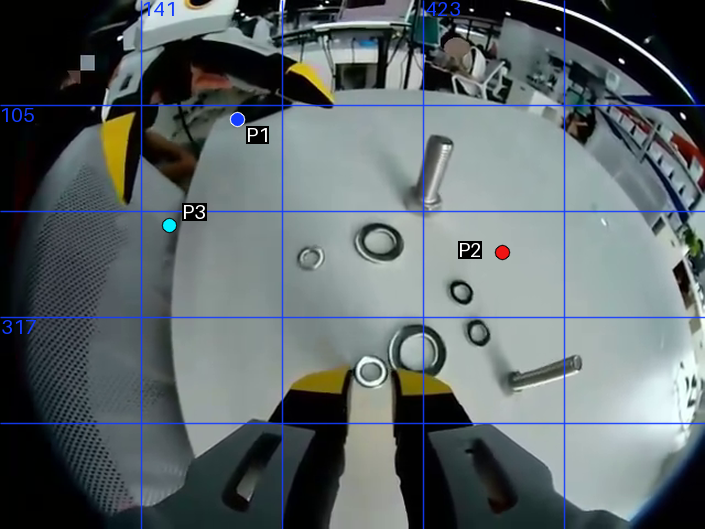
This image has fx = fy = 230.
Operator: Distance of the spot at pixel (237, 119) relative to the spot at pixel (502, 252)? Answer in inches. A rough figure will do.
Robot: 16
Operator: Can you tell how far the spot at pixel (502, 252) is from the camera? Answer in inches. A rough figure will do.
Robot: 7
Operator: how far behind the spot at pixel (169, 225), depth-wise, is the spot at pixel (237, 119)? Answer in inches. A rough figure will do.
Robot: 4
